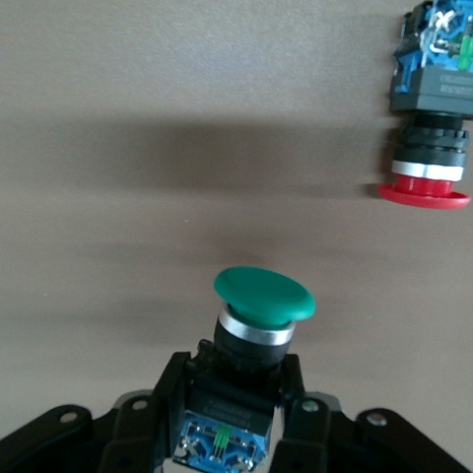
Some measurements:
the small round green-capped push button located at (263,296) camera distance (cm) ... 14.4
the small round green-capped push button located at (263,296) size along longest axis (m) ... 0.040
